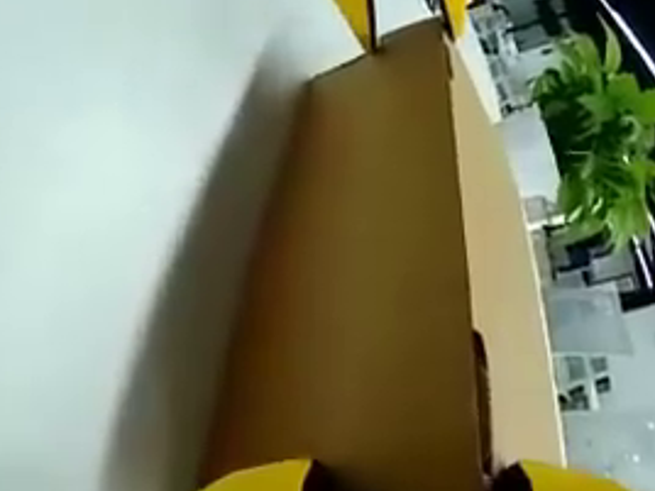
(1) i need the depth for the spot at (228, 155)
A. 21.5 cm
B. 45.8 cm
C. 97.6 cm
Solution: A
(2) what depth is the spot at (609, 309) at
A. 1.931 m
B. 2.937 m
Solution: A
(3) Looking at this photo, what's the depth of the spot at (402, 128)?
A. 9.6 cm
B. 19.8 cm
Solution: B
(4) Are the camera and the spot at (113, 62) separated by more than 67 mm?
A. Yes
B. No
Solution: A
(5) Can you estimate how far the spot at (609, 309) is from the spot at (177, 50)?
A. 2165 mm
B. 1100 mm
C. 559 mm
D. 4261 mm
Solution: A
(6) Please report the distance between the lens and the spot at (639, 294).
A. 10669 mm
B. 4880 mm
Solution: B
